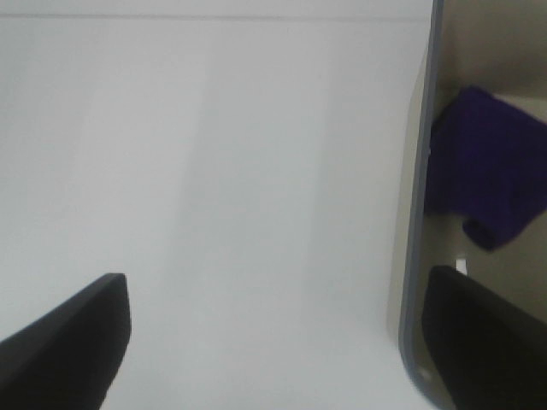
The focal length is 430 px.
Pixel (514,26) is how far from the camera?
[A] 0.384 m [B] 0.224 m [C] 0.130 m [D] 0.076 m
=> A
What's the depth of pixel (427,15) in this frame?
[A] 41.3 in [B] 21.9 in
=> B
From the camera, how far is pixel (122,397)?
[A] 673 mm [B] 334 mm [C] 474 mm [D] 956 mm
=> C
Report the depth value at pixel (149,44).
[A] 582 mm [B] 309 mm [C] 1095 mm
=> A
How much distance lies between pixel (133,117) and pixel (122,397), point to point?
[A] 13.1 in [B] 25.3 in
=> A
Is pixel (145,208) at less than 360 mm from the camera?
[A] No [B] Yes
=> A
